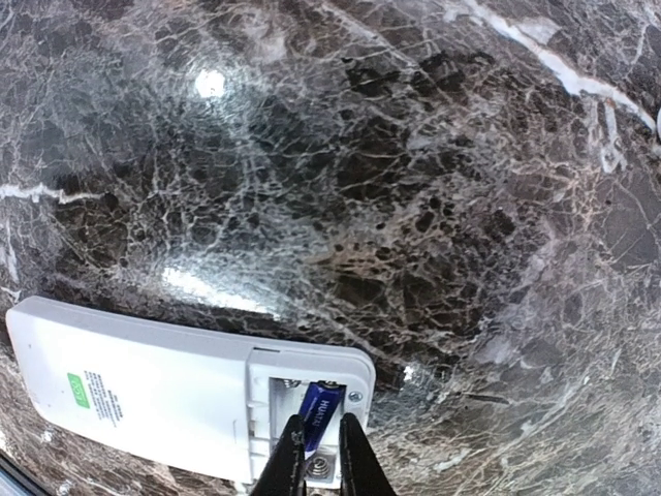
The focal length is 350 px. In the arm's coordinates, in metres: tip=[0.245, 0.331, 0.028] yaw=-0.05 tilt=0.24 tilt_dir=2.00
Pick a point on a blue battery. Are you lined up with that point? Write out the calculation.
Blue battery: pixel (322, 412)
Spot straight below the gripper: (322, 428)
Offset right in the image: about 0.001 m
Offset up in the image: about 0.006 m
Image right, in the arm's axes = (cos(yaw), sin(yaw)) = (cos(-0.05), sin(-0.05)) = (0.999, -0.050)
Image up, in the arm's axes = (-sin(yaw), cos(yaw)) = (0.050, 0.999)
Move = offset right * image right + offset up * image up = 0.001 * (0.999, -0.050) + 0.006 * (0.050, 0.999) = (0.001, 0.006) m
Goal = tip + move = (0.245, 0.331) + (0.001, 0.006) = (0.246, 0.337) m
Length of the move = sqrt(0.001^2 + 0.006^2) = 0.006 m
Lined up (within 0.02 m)? 0.006 < 0.02, so yes
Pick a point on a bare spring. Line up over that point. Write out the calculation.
Bare spring: pixel (322, 468)
Spot straight below the gripper: (322, 428)
Offset right in the image: about 0.000 m
Offset up in the image: about -0.022 m
Image right, in the arm's axes = (cos(yaw), sin(yaw)) = (cos(-0.05), sin(-0.05)) = (0.999, -0.050)
Image up, in the arm's axes = (-sin(yaw), cos(yaw)) = (0.050, 0.999)
Move = offset right * image right + offset up * image up = 0.000 * (0.999, -0.050) + (-0.022) * (0.050, 0.999) = (-0.001, -0.022) m
Goal = tip + move = (0.245, 0.331) + (-0.001, -0.022) = (0.244, 0.309) m
Length of the move = sqrt((-0.001)^2 + (-0.022)^2) = 0.022 m
Lined up before the move (within 0.02 m)? 0.022 >= 0.02, so no
